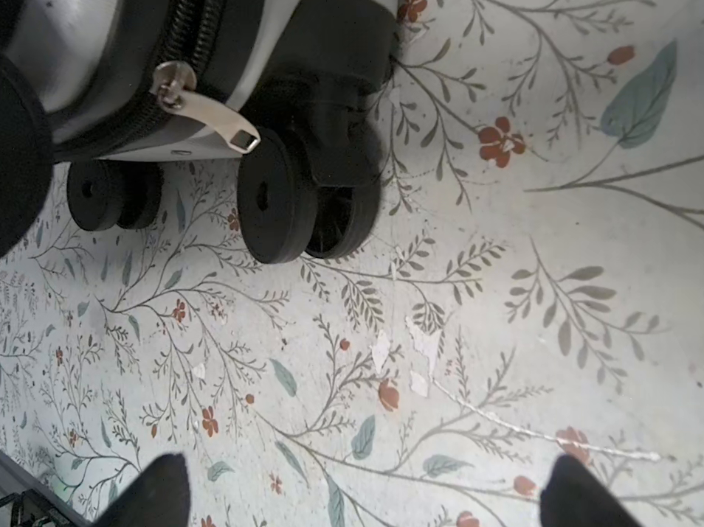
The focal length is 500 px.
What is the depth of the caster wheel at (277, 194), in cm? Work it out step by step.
Actual span ≈ 5.2 cm
Opposite edges: (277, 133), (277, 262)
Span in pixels = 262 − 133 = 129 px
Distance from the camera = focal length × actual span / span in pixels = 500 × 5.2 / 129 = 20.2 cm
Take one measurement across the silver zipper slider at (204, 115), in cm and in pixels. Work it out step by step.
Actual span ≈ 4.2 cm
Opposite edges: (155, 68), (245, 153)
Span in pixels = √((245 − 155)² + (153 − 68)²) = 124 px
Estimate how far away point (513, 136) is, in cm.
19.0
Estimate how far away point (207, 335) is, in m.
0.33
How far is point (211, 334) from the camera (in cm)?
32.2
